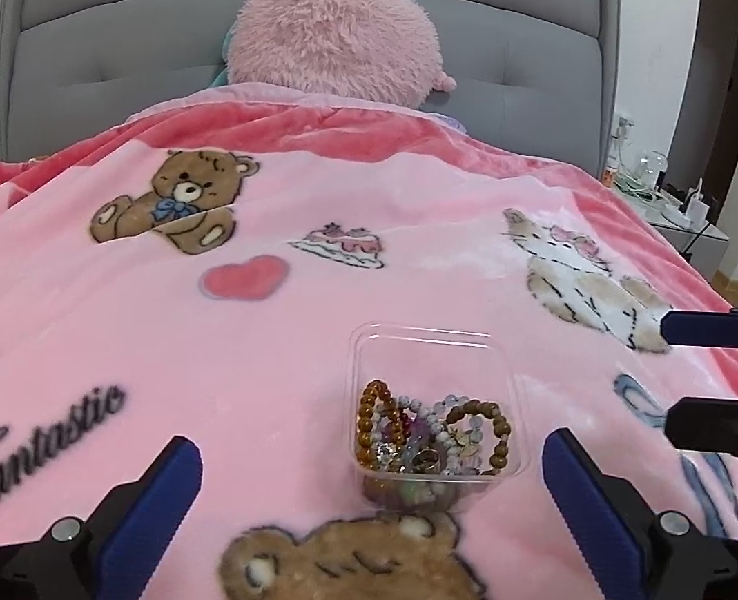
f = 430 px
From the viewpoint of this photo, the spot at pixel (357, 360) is 30.0 cm away.
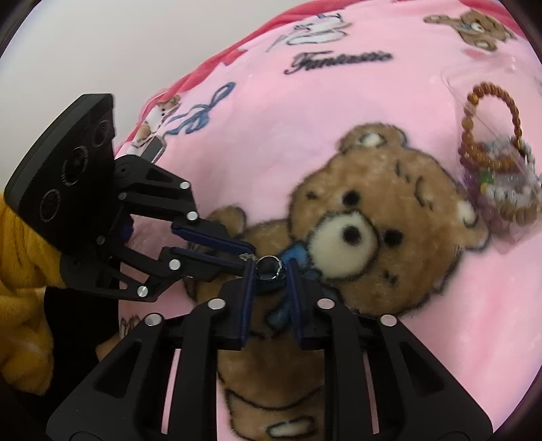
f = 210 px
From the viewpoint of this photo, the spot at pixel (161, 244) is 20.3 cm away.
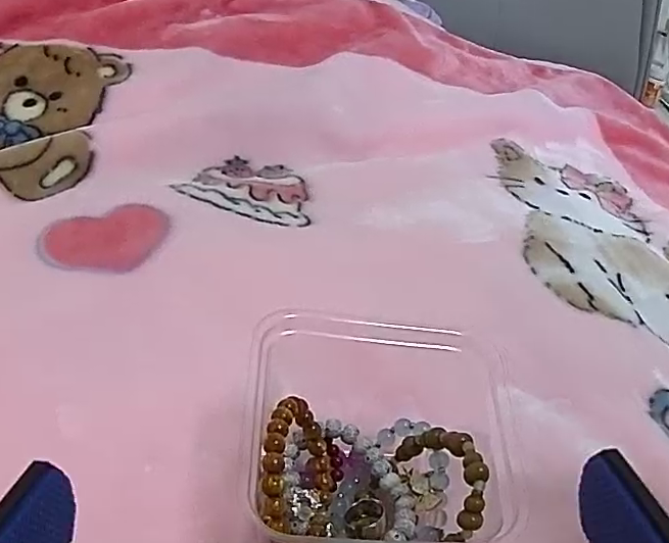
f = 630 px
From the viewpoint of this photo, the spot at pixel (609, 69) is 95.3 cm away.
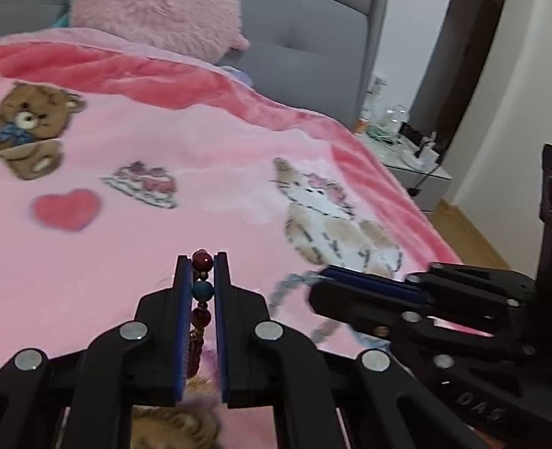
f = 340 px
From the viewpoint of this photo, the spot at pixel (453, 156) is 214.7 cm away.
